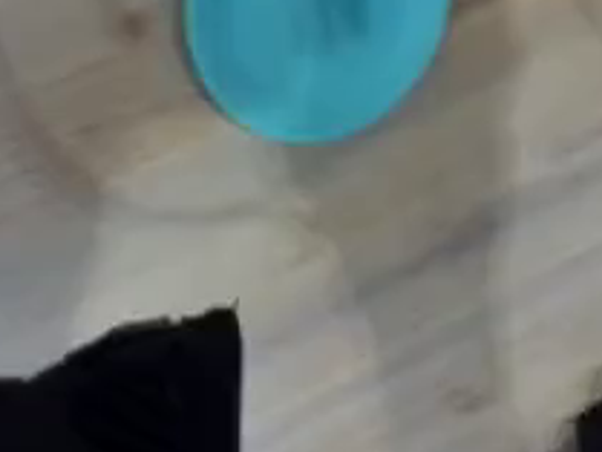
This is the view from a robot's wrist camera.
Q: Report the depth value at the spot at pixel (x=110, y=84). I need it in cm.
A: The depth is 39.9 centimeters.
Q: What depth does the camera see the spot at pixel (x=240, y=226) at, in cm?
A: That's 44.6 centimeters.
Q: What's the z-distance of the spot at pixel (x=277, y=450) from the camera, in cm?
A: Estimated at 49.8 centimeters.
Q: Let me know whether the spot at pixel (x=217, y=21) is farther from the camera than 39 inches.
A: nope
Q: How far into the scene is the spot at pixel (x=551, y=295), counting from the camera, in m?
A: Roughly 0.537 meters.
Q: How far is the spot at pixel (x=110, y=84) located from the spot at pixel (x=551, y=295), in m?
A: 0.257 meters
